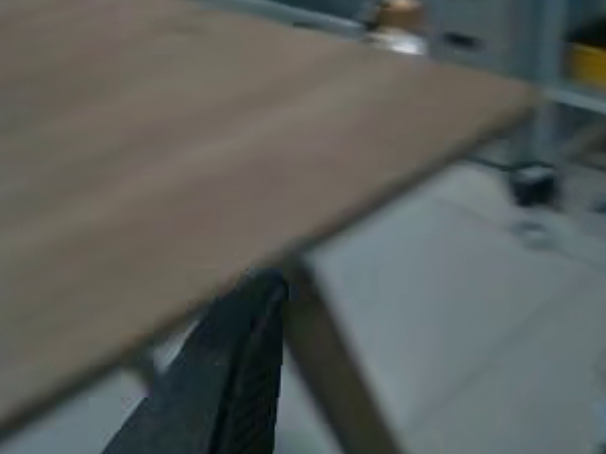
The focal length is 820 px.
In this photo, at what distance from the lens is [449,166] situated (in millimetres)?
470

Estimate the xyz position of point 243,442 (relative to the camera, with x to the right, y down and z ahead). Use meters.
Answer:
(-0.006, 0.022, 0.083)

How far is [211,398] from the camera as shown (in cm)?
8.3

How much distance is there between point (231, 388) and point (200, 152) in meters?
0.43

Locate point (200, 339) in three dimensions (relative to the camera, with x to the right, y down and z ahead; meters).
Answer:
(-0.011, 0.013, 0.093)

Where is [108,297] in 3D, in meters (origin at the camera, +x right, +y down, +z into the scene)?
(-0.088, 0.032, 0.385)

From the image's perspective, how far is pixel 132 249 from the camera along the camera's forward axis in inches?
16.51

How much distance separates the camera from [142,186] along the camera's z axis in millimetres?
475

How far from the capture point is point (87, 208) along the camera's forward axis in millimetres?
460

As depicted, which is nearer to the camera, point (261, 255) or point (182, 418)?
point (182, 418)

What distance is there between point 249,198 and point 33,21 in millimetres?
526

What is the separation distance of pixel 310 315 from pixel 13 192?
0.651 ft

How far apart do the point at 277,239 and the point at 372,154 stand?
0.308ft

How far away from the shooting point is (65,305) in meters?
0.39

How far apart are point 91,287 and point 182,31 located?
44.0 centimetres

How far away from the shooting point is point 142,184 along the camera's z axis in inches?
18.78

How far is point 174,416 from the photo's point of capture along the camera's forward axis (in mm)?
82

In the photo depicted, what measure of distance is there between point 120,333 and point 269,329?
278 mm

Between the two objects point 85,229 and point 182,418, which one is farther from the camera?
point 85,229

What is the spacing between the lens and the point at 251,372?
0.09 meters
